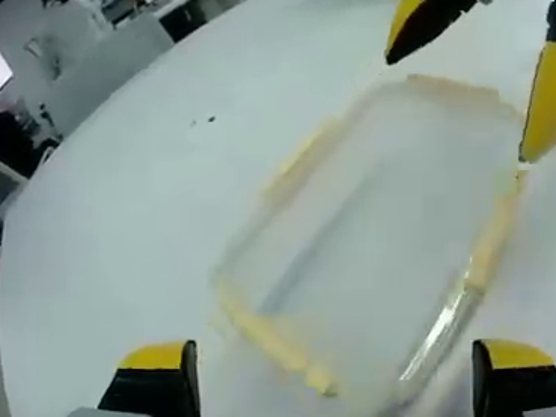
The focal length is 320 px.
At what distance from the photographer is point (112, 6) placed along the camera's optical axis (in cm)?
342.7

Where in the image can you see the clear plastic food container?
(371,232)

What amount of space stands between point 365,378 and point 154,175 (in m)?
0.330

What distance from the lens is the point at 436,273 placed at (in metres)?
0.173

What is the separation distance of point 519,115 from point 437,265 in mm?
168

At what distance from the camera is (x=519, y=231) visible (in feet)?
0.531

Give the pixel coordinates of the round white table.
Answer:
[145,208]

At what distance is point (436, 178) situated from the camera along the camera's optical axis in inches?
8.43

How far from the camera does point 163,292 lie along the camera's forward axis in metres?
0.255

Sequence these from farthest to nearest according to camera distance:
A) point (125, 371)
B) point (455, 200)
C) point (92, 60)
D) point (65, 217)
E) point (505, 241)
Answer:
point (92, 60), point (65, 217), point (455, 200), point (505, 241), point (125, 371)

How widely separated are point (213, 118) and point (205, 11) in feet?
11.234

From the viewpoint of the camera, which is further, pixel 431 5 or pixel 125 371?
pixel 431 5

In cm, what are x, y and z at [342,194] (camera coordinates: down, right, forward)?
(-1.0, 4.9, 24.1)

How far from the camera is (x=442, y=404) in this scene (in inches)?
5.00

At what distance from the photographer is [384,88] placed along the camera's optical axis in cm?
30.5

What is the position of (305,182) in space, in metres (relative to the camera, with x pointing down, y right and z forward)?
(-0.021, 0.022, 0.265)

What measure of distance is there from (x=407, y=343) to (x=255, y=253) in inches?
5.04

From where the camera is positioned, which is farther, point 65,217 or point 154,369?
point 65,217

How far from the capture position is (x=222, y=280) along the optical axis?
237 millimetres
